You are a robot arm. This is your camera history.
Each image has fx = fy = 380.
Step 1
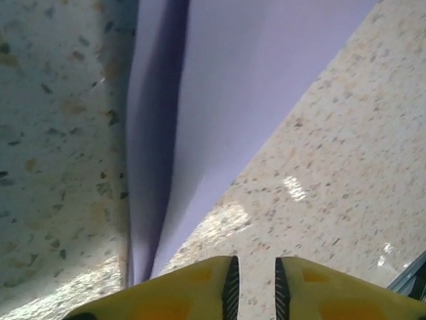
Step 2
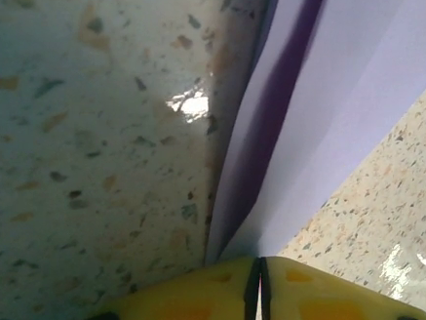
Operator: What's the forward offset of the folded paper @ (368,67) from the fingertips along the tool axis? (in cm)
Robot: Roughly 1.7 centimetres.
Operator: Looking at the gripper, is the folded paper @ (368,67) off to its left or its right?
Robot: Right.
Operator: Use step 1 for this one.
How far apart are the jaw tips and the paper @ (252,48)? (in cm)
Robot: Roughly 6.0 centimetres.
